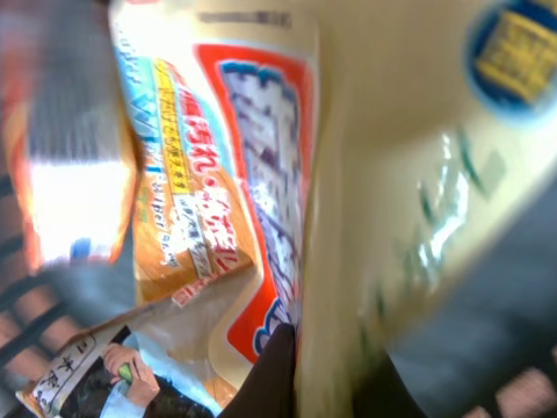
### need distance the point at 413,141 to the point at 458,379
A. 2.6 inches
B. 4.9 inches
B.

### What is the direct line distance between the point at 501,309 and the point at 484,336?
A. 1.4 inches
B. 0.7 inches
B.

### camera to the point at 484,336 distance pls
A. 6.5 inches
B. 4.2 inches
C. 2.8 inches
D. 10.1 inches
A.

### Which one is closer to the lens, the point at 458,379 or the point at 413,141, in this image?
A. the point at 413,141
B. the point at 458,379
A.

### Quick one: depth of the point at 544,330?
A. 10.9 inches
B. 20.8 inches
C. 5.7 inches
C.

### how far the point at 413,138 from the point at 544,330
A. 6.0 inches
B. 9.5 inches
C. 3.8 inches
C.

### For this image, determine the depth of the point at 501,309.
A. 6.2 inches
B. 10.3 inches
A.

